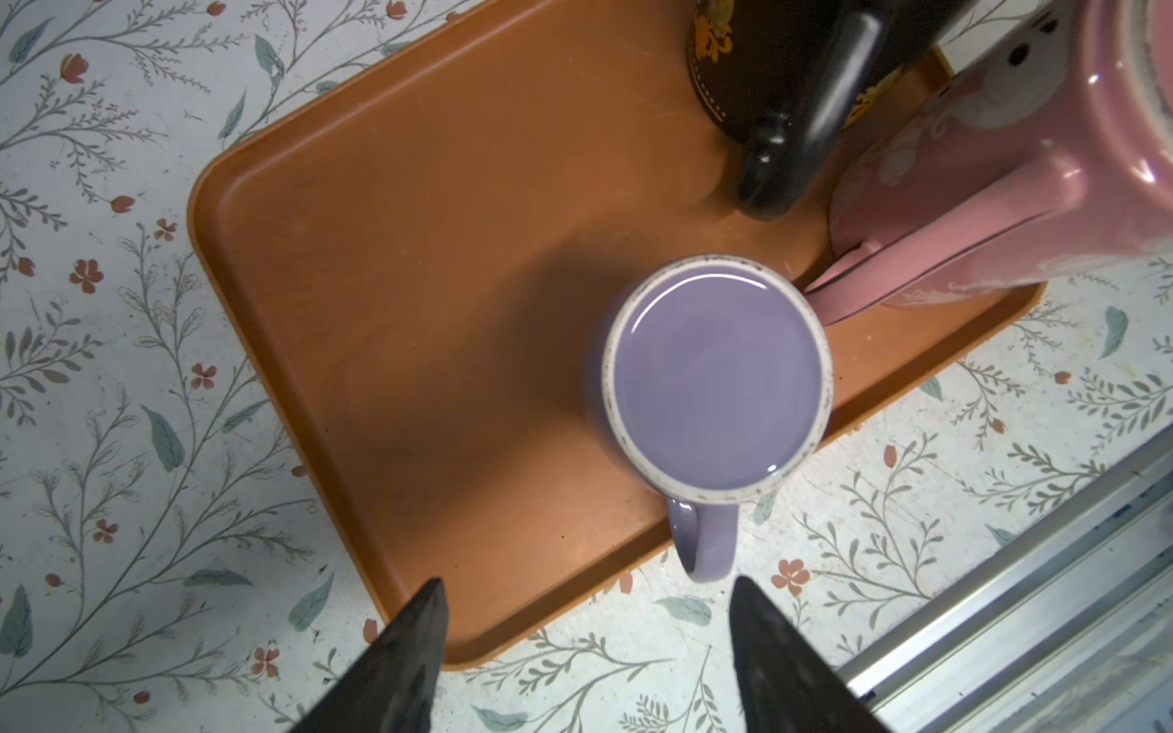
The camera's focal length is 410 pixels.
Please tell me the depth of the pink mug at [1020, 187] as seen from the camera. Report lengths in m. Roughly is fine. Approx. 0.13 meters.
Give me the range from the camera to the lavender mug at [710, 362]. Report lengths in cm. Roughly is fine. Approx. 13 centimeters.
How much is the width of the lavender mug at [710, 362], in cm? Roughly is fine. Approx. 7 centimeters.
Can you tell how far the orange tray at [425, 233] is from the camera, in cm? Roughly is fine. Approx. 22 centimeters.
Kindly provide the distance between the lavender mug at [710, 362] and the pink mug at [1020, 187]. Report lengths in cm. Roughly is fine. Approx. 11 centimeters.
